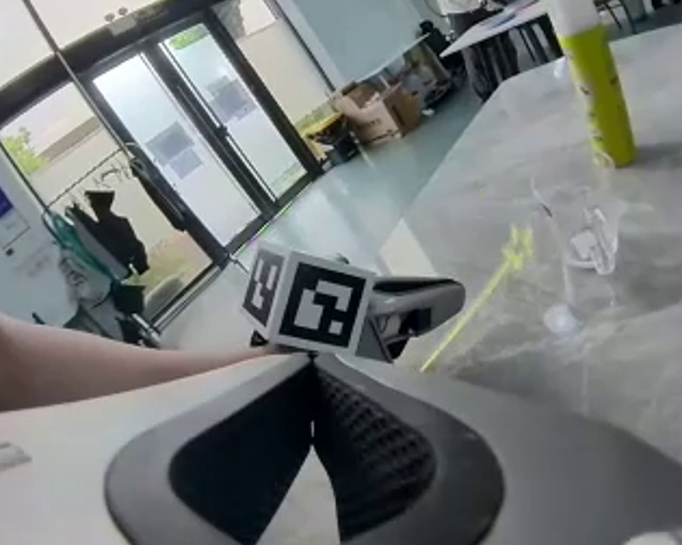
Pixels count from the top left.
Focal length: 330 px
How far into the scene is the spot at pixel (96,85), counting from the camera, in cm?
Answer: 227.8 centimetres
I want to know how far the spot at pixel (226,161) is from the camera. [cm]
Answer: 319.9 centimetres
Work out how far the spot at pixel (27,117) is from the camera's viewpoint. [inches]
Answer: 77.4 inches
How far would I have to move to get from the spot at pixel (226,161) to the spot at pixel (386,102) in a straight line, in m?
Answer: 1.838 metres
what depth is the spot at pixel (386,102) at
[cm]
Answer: 313.9 centimetres
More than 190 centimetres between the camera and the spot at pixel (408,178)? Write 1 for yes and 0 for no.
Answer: 1
